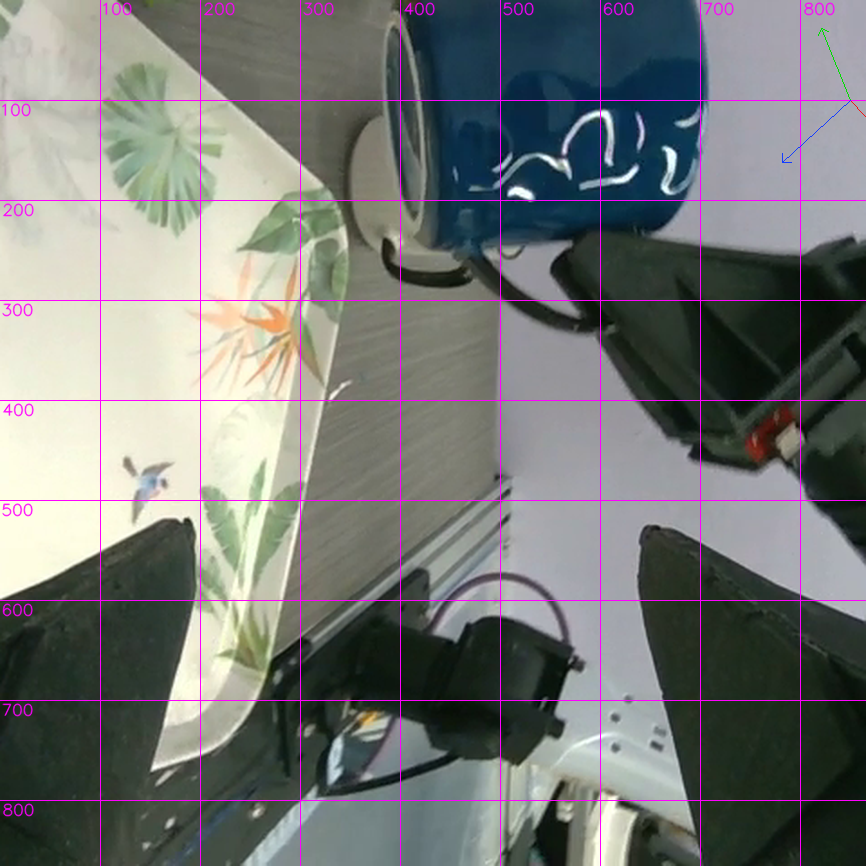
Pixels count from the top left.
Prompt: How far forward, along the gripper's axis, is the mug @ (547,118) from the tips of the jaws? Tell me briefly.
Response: About 13.3 centimeters, forward only.

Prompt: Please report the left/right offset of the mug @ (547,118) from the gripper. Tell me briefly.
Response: Close to 3.7 centimeters to the right.

